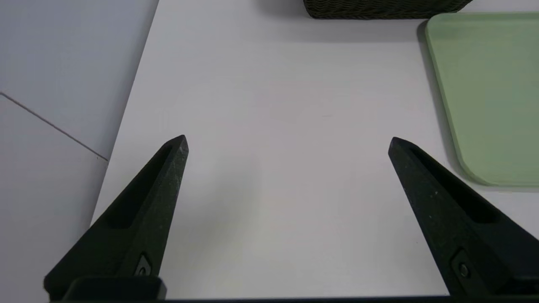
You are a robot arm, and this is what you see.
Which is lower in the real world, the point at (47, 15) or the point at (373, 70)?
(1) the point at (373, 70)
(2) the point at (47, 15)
(1)
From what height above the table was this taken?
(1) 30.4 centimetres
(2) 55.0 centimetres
(1)
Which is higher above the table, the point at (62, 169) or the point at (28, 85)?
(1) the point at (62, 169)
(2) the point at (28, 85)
(2)
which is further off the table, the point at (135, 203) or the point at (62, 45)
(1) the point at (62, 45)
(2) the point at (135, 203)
(2)
